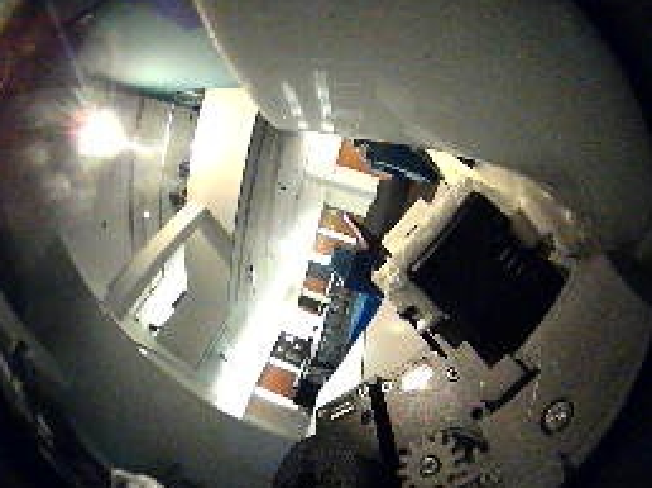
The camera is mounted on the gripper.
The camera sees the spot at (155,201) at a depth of 3.56 m.
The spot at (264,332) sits 5.66 m from the camera.
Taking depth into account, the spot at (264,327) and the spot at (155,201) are 4.82 m apart.
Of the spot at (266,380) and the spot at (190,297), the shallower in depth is the spot at (190,297).
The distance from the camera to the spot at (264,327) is 5.72 m.
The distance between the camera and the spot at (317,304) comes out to 5.98 m.
